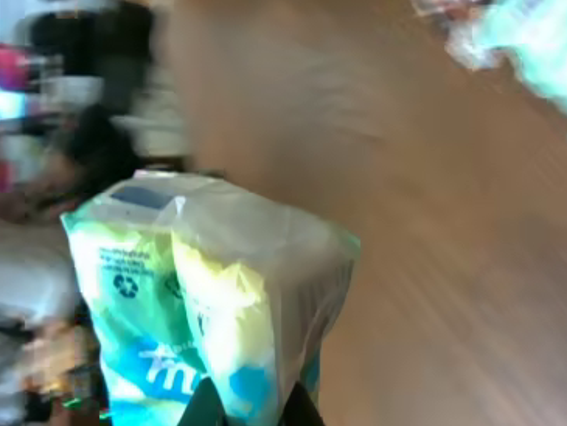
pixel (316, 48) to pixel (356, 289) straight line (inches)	8.2
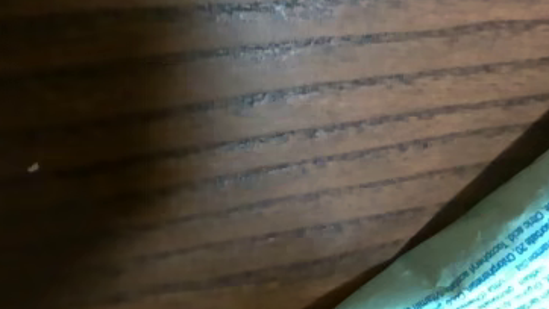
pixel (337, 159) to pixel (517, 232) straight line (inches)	1.4
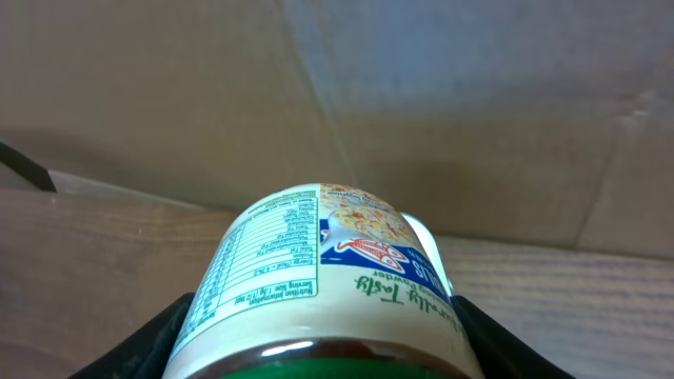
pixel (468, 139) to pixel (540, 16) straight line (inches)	2.8
